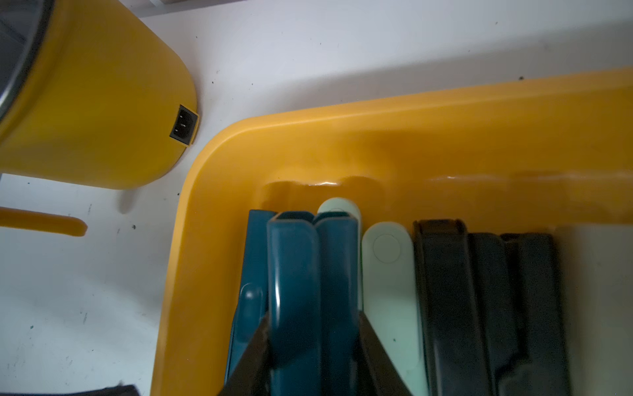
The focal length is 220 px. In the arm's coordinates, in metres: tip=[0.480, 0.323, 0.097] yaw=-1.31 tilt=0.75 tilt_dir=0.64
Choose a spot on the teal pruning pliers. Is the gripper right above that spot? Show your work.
Teal pruning pliers: at (308, 274)
Spot straight below the gripper: (316, 322)
Error right in the image ≈ 0.008 m, after correcting for the viewing angle (in raw pixels, the point is left of the landing spot)
Error up in the image ≈ 0.021 m
Image right, in the arm's axes = (cos(yaw), sin(yaw)) = (cos(-1.31), sin(-1.31)) = (0.258, -0.966)
Image up, in the arm's axes = (-sin(yaw), cos(yaw)) = (0.966, 0.258)
Move = error right · image right + error up · image up = 0.008 · (0.258, -0.966) + 0.021 · (0.966, 0.258) = (0.022, -0.002) m
Goal = tip + move = (0.480, 0.323) + (0.022, -0.002) = (0.502, 0.321) m
Length of the move = √(0.022² + (-0.002)²) = 0.022 m
Lined up (within 0.02 m)? 0.022 ≥ 0.02, so no
